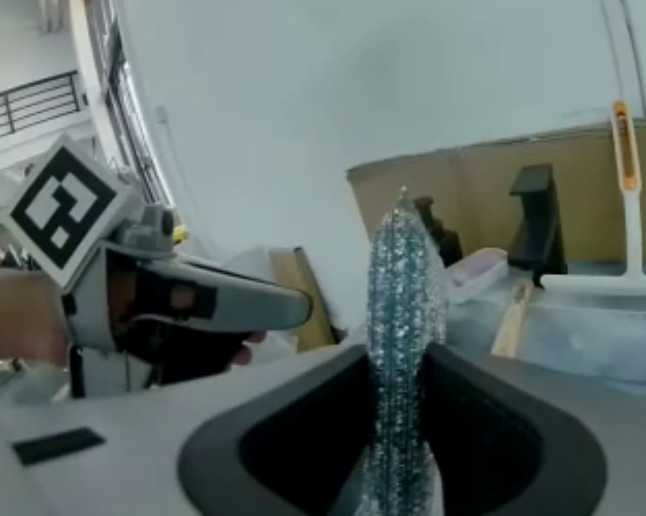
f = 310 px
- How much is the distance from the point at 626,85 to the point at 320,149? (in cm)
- 67.1 cm.
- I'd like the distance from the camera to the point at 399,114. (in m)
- 0.551 m.
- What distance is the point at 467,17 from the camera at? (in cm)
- 36.2 cm.
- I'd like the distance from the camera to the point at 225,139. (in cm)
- 114.8 cm.
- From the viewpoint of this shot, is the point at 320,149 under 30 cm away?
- No.
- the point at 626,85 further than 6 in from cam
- Yes.
